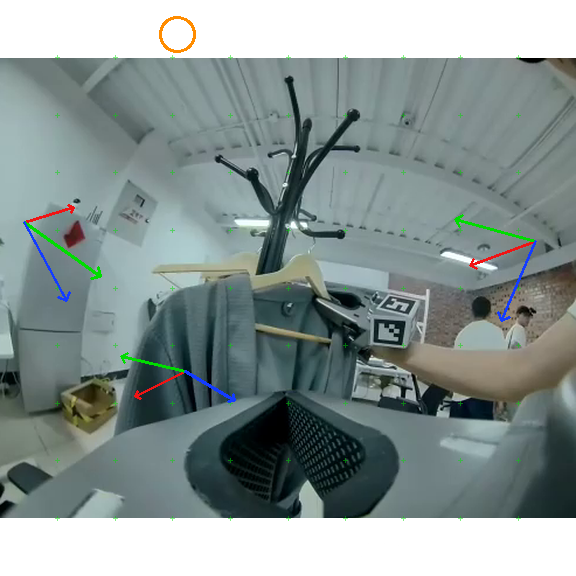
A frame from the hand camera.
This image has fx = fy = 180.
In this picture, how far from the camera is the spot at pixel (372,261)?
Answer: About 3.17 meters.
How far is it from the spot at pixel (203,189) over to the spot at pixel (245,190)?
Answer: Roughly 0.73 meters.
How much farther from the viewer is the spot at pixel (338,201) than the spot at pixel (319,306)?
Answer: About 1.98 meters further away.
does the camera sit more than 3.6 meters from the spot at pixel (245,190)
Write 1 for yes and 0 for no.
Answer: 0
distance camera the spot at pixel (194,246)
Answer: Roughly 2.63 meters.
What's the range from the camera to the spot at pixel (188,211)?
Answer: Somewhere near 2.31 meters.
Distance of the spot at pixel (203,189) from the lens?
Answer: About 2.51 meters.
